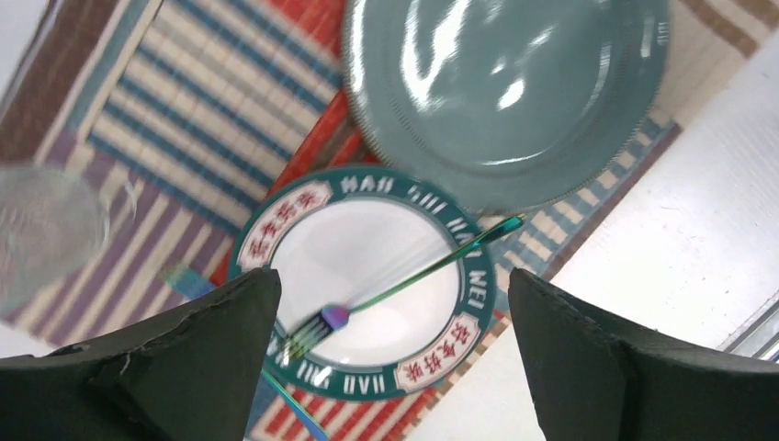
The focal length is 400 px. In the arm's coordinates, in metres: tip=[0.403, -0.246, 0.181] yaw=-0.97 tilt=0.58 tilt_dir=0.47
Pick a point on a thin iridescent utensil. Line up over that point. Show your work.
Thin iridescent utensil: pixel (328, 321)
Where the gripper would land: (376, 192)
Offset right in the image: about -0.040 m
Offset up in the image: about -0.107 m
Image right, in the arm's axes = (cos(yaw), sin(yaw)) = (cos(-0.97), sin(-0.97)) = (0.565, -0.825)
Image up, in the arm's axes = (-sin(yaw), cos(yaw)) = (0.825, 0.565)
Move = offset right * image right + offset up * image up = -0.040 * (0.565, -0.825) + (-0.107) * (0.825, 0.565) = (-0.111, -0.027) m
Goal = tip + move = (0.403, -0.246) + (-0.111, -0.027) = (0.292, -0.273) m
Distance to move = sqrt((-0.111)^2 + (-0.027)^2) = 0.114 m
Lined up before moving (within 0.02 m)? 0.114 >= 0.02, so no
